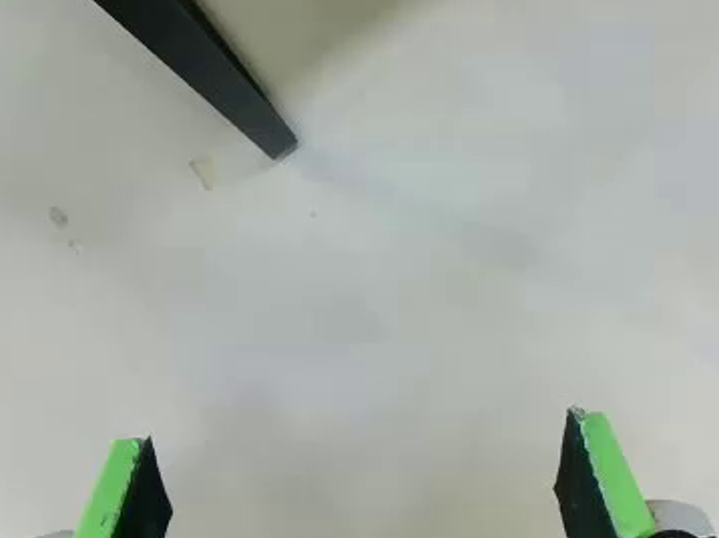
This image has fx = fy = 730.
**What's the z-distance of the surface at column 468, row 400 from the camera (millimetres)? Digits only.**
237

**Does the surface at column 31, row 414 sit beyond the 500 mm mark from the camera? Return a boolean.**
False

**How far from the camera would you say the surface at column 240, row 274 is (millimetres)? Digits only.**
249

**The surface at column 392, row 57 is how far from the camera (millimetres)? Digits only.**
249

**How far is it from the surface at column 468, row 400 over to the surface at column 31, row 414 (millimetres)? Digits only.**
161

